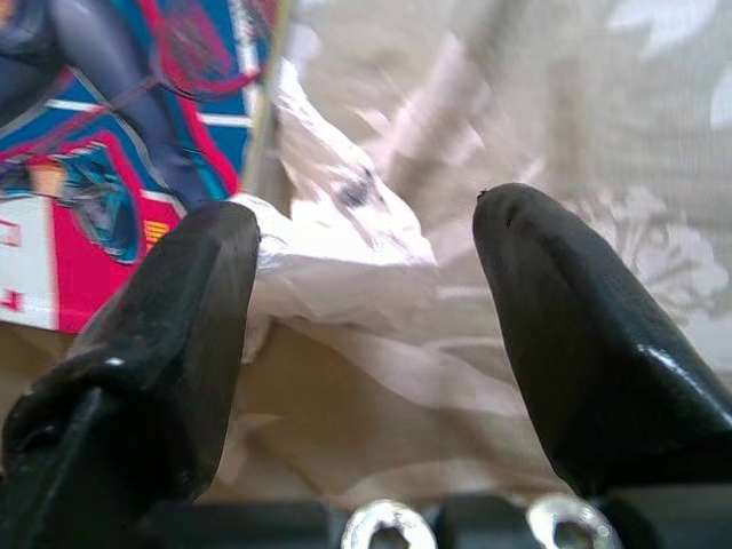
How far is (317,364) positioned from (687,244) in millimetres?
115

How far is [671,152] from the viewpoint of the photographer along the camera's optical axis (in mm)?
136

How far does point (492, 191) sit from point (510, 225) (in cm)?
2.0

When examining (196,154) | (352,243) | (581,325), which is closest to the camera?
(581,325)

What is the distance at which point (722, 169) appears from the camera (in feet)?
0.439

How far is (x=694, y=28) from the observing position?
139 millimetres

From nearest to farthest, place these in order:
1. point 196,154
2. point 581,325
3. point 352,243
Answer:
point 581,325, point 352,243, point 196,154

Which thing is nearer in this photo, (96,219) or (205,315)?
(205,315)

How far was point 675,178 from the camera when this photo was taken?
135mm

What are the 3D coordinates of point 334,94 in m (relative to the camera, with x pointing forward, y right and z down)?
(0.144, -0.010, -0.055)

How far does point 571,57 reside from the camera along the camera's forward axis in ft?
0.466

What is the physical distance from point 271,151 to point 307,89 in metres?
0.025

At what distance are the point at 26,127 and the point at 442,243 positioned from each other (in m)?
0.133

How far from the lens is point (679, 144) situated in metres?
0.136

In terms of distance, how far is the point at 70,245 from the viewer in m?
0.136

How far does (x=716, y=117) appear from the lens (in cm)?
13.6

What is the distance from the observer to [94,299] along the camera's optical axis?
13.4cm

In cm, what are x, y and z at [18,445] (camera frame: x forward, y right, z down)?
(5.2, -4.0, 2.0)

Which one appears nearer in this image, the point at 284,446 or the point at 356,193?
the point at 356,193

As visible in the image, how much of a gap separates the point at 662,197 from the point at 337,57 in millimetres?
108

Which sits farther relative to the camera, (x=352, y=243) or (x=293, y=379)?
(x=293, y=379)

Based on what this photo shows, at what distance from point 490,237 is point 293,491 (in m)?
0.110

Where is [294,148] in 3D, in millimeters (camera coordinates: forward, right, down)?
(136, -21, -36)
